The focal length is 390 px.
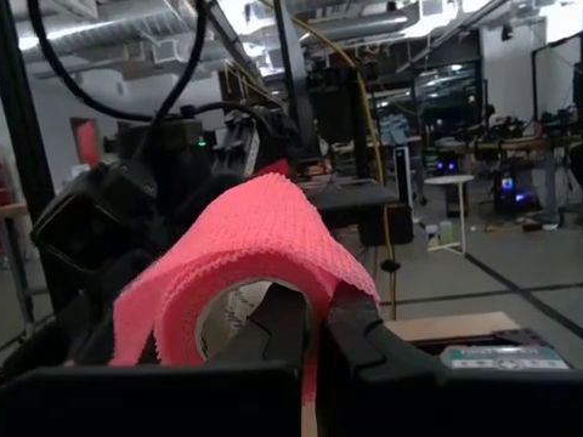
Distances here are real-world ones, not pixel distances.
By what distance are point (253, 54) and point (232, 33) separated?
68.4cm

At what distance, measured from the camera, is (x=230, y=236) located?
9.9cm

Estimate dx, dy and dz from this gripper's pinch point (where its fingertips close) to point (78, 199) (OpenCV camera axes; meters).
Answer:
(-0.125, -0.030, 0.107)

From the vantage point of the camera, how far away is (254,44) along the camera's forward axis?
4851 millimetres

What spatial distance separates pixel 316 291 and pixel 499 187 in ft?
15.750

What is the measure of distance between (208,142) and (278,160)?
26.5 cm

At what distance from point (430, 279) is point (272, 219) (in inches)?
124.14

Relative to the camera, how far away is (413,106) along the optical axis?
5.397m

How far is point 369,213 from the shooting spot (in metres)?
1.013

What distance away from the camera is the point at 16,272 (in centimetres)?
274.4

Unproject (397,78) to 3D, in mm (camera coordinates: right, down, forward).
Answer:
(1462, -1944, 5553)

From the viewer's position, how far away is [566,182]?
4011 mm

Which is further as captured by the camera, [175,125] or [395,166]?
[395,166]

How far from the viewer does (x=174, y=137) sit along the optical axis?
0.272 meters

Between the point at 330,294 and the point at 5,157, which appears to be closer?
the point at 330,294

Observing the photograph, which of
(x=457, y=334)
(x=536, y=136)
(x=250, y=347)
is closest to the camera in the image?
(x=250, y=347)

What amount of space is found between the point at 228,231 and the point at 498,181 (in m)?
4.812

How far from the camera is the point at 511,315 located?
236.9cm

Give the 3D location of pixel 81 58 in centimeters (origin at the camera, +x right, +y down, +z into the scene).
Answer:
(-277.2, -211.3, 496.7)

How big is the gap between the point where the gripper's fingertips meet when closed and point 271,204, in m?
0.027

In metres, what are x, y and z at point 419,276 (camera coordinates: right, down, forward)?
(0.989, 0.450, 3.125)

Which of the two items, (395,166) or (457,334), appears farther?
(395,166)

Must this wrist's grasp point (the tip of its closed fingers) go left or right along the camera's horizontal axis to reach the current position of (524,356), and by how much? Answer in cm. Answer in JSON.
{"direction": "right", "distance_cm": 30.8}

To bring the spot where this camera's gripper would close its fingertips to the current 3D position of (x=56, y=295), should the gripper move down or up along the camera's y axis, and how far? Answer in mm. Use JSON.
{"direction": "down", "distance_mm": 106}

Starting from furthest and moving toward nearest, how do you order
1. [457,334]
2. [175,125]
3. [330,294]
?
1. [457,334]
2. [175,125]
3. [330,294]

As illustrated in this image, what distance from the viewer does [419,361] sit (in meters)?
0.060

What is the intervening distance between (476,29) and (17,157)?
233.29 inches
